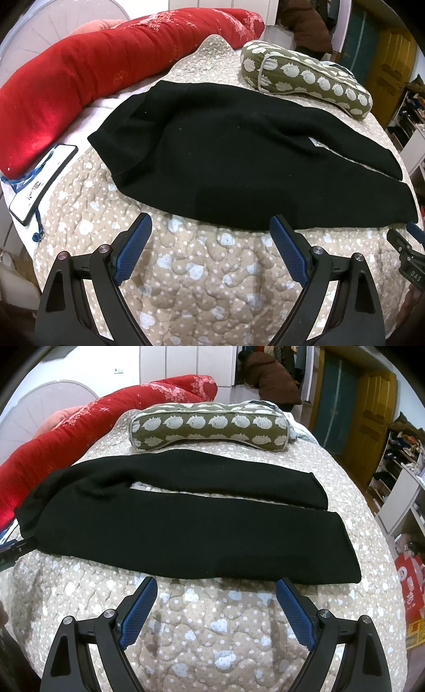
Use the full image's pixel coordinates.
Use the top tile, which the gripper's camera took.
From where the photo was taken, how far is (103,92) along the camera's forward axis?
26.5 cm

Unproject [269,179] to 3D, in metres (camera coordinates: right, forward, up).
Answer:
(0.063, 0.166, -0.005)

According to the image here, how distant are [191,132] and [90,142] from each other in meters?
0.12

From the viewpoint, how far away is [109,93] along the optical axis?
0.29 meters

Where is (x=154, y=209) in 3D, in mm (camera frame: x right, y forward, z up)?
(-55, 153, -35)

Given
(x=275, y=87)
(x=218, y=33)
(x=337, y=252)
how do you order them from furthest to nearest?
(x=218, y=33)
(x=275, y=87)
(x=337, y=252)

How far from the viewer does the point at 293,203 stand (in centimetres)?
15.2

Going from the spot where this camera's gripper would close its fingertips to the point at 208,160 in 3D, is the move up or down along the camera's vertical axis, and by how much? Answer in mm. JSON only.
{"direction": "up", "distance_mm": 50}

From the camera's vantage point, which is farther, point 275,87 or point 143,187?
point 275,87

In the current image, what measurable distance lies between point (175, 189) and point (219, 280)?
3.64 inches

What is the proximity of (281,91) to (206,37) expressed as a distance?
310mm

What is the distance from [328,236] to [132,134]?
9.87 inches

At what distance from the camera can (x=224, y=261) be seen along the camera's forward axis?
12.4 centimetres

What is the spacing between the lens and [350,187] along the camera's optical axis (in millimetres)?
166

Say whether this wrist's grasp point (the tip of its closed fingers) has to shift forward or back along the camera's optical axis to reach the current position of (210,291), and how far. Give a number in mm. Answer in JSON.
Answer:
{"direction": "back", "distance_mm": 22}

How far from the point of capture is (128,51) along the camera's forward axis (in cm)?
24.0

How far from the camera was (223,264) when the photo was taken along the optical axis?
4.83 inches

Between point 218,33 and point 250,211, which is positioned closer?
point 250,211

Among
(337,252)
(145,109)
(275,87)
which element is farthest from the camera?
(275,87)

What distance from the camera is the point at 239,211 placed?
0.480ft

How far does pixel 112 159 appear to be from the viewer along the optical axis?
5.59 inches

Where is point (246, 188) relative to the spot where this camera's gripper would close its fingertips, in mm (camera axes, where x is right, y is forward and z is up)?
(36, 28, 21)

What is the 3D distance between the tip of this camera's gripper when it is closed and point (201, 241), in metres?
0.03

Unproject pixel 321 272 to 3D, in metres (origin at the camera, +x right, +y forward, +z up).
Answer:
(0.052, 0.053, -0.046)

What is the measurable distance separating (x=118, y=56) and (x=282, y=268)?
1.397 ft

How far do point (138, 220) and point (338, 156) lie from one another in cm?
27.1
